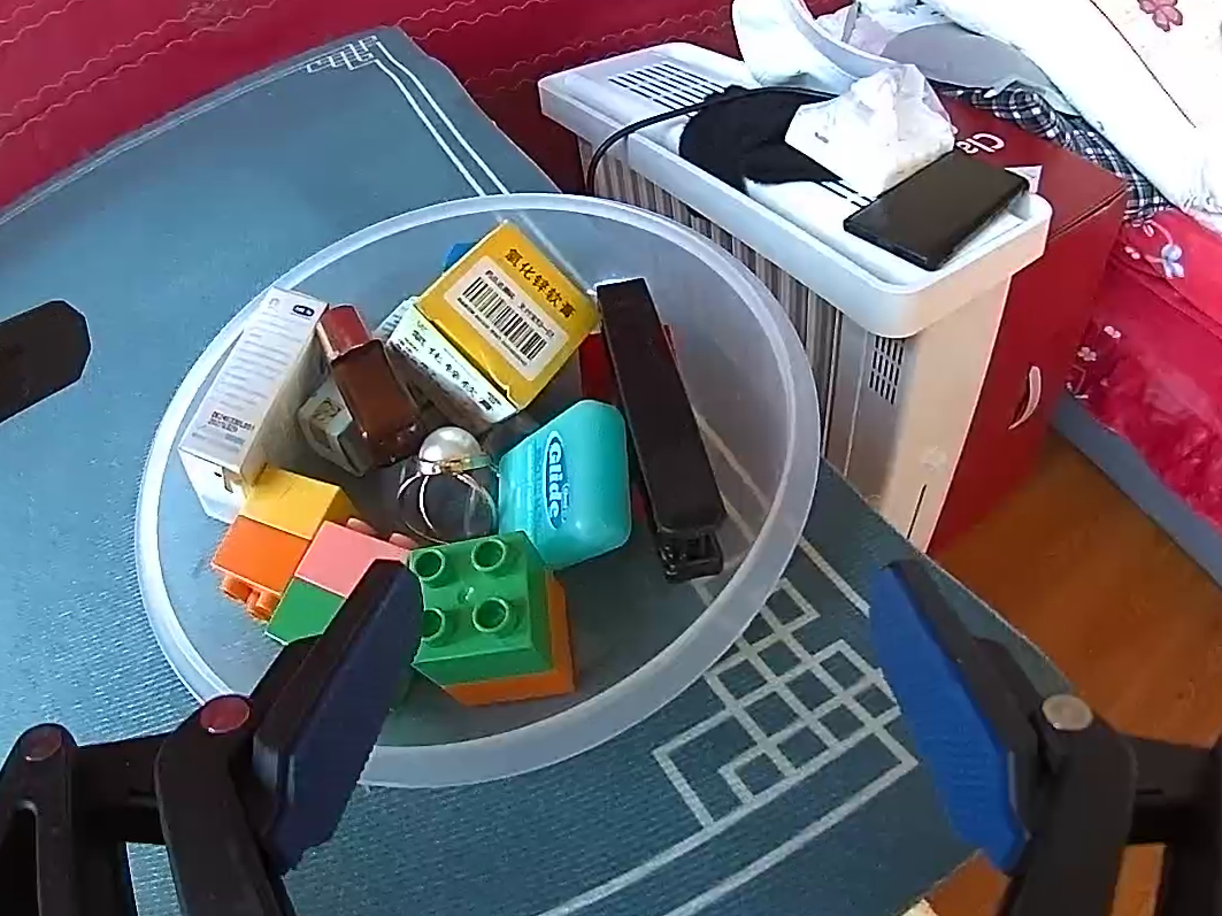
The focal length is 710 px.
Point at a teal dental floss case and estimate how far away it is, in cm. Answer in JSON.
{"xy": [567, 482], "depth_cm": 17.9}
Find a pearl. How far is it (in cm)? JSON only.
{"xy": [448, 476], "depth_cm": 20.2}
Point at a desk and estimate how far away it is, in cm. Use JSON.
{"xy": [82, 239], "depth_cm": 40.1}
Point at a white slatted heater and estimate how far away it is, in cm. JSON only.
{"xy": [888, 310], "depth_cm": 43.6}
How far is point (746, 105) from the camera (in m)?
0.595
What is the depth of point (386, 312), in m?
0.284
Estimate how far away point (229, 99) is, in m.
0.549
